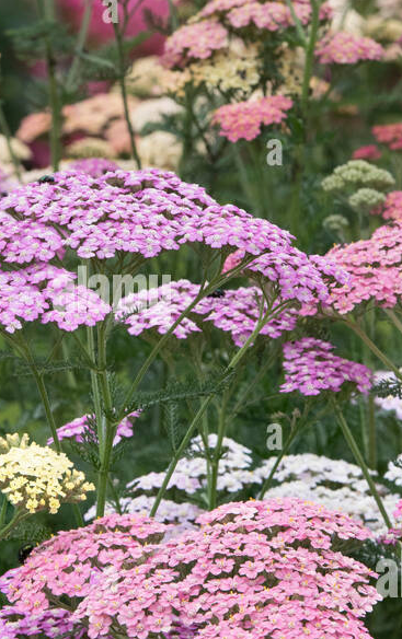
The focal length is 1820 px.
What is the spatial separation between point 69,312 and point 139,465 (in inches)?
37.9

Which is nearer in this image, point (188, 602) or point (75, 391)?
point (188, 602)

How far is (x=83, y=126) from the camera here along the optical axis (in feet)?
14.0

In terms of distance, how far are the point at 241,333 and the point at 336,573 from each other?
48 centimetres

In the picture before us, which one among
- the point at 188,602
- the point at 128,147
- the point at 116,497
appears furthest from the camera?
the point at 128,147

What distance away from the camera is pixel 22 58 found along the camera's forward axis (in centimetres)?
401

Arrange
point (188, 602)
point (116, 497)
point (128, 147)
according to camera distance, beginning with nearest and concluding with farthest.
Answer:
1. point (188, 602)
2. point (116, 497)
3. point (128, 147)

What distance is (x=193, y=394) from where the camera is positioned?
2.53m

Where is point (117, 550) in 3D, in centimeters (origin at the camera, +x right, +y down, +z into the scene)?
(-11, 30, 234)

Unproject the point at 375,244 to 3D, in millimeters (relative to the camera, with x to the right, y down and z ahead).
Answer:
(272, -117, 2868)

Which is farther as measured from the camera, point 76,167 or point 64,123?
point 64,123

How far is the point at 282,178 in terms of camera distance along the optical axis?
12.8ft

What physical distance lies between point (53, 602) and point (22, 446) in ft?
0.78

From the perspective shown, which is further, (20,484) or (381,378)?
(381,378)

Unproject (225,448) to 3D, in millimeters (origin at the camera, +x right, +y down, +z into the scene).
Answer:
(41, 217, 3077)

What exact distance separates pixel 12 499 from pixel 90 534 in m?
0.12

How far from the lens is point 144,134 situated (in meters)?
4.01

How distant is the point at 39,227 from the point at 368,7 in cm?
206

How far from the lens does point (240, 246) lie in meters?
2.53

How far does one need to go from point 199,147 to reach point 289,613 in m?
2.23

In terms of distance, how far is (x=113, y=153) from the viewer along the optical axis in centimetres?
408

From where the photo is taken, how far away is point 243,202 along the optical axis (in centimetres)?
385

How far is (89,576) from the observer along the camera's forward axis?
2.33 m
